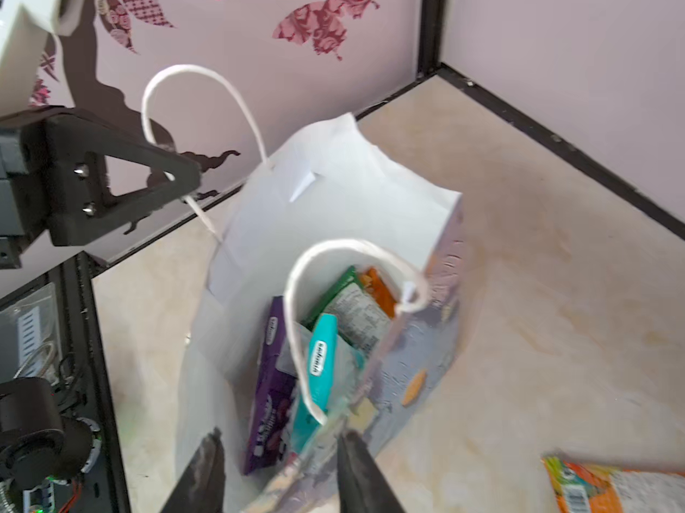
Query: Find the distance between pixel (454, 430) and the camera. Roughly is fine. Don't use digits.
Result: Sixteen inches.
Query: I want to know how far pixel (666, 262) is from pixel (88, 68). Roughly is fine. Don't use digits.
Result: Twenty-nine inches.
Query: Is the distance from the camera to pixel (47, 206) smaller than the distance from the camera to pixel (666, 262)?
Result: Yes.
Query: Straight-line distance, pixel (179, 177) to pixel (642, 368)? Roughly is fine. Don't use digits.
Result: Nineteen inches.
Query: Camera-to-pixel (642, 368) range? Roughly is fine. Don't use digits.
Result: Seventeen inches.
